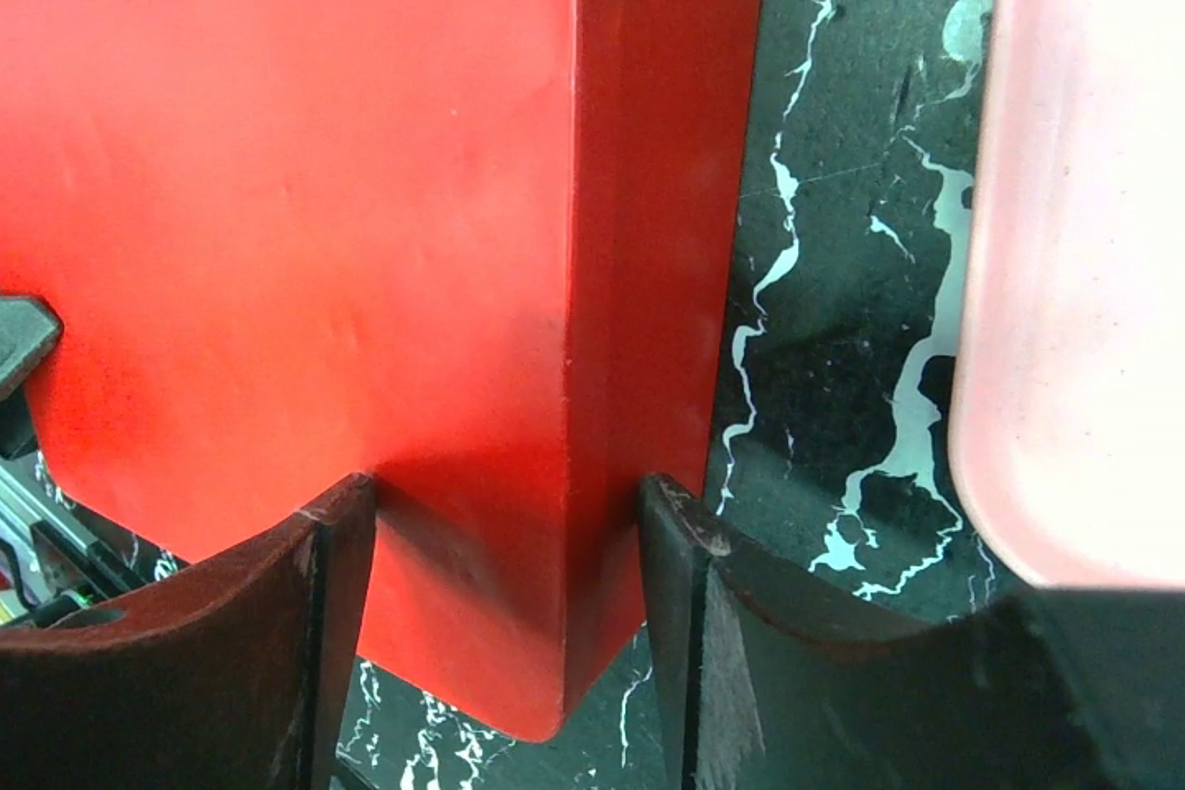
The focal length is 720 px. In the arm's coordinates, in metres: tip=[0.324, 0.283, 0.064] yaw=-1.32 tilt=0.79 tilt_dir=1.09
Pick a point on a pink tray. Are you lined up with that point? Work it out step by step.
Pink tray: at (1096, 404)
Where the gripper would land if it went straight down: (505, 486)
Gap right in the image: about 0.094 m
Gap up in the image: about 0.025 m
Image right, in the arm's axes = (cos(yaw), sin(yaw)) = (cos(-1.32), sin(-1.32)) = (0.248, -0.969)
Image up, in the arm's axes = (-sin(yaw), cos(yaw)) = (0.969, 0.248)
Move = gap right * image right + gap up * image up = 0.094 * (0.248, -0.969) + 0.025 * (0.969, 0.248) = (0.048, -0.085) m
Target = tip + move = (0.324, 0.283) + (0.048, -0.085) = (0.372, 0.198) m
Distance to move = sqrt(0.048^2 + (-0.085)^2) = 0.098 m
Lined up (within 0.02 m)? 0.098 >= 0.02, so no
